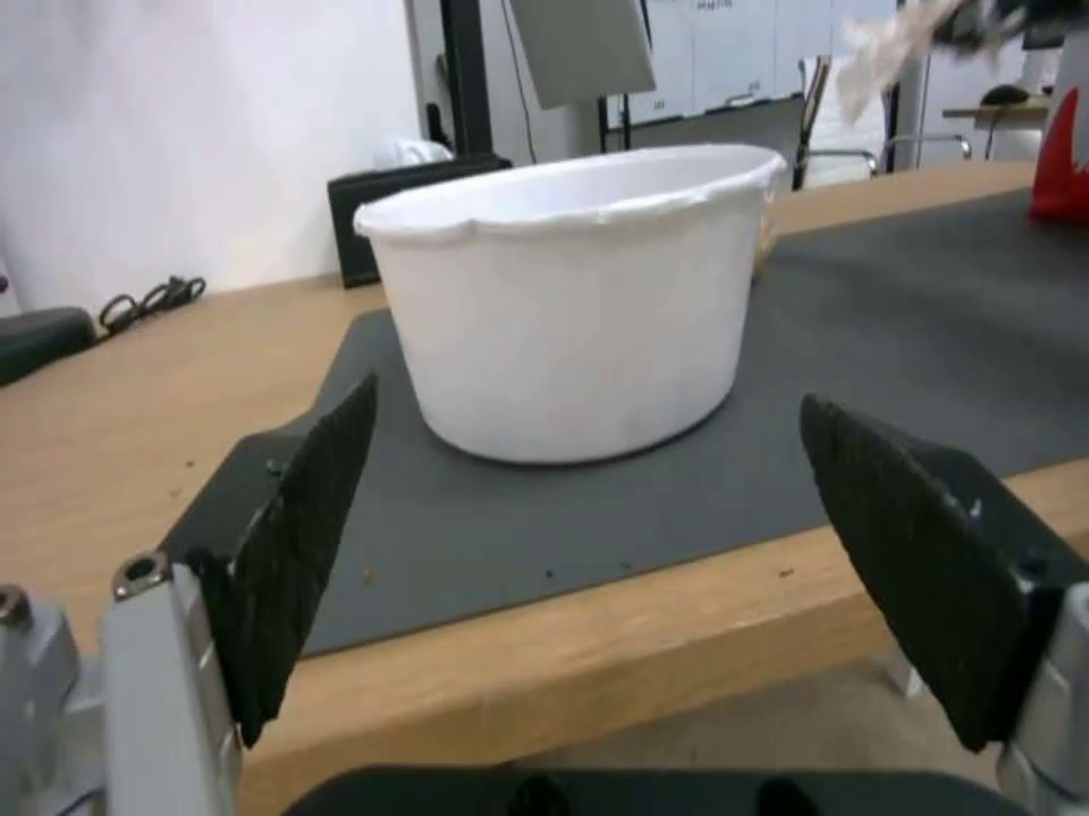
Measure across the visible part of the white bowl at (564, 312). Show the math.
Physical size ~ 17.5 cm
Edge pixels: (400, 339), (749, 283)
Size in the image = sqrt((749 - 400)**2 + (339 - 283)**2) = 353 px
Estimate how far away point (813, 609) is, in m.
0.188
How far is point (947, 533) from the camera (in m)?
0.084
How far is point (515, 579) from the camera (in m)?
0.212
